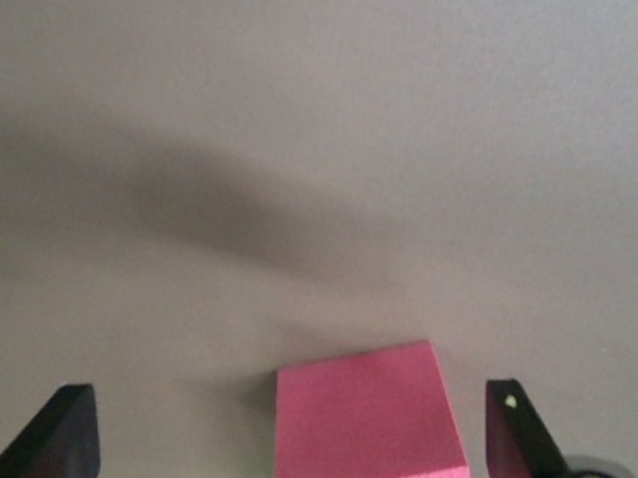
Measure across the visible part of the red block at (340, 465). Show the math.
Real size ≈ 5.6 cm
Edge pixels: (275, 476), (461, 446)
Size in pixels = √((461 - 275)² + (476 - 446)²) = 188 px
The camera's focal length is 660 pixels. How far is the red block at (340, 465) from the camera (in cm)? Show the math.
Distance from the camera = focal length × real size / size in pixels = 660 × 5.6 / 188 = 19.7 cm
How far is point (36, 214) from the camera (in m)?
0.214
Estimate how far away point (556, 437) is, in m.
0.267
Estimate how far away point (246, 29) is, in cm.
19.9
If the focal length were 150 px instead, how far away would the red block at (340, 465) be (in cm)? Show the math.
Distance from the camera = focal length × real size / size in pixels = 150 × 5.6 / 188 = 4.5 cm
